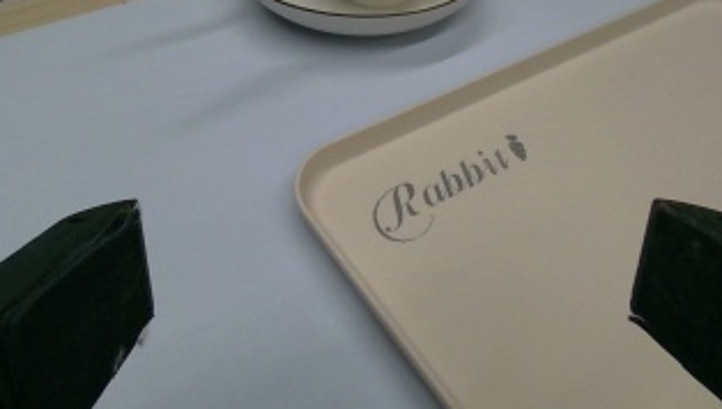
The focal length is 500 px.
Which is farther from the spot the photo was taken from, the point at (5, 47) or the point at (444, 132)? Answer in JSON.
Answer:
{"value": "point at (5, 47)"}
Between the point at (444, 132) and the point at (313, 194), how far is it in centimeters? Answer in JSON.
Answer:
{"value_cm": 8.5}
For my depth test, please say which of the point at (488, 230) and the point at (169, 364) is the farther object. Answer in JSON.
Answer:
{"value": "point at (488, 230)"}
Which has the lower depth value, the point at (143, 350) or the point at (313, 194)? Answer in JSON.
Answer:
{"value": "point at (143, 350)"}
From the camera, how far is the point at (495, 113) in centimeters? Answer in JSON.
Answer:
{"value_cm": 29.0}
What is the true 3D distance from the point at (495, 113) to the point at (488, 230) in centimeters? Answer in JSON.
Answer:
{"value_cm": 8.6}
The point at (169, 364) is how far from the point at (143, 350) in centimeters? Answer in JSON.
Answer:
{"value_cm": 1.3}
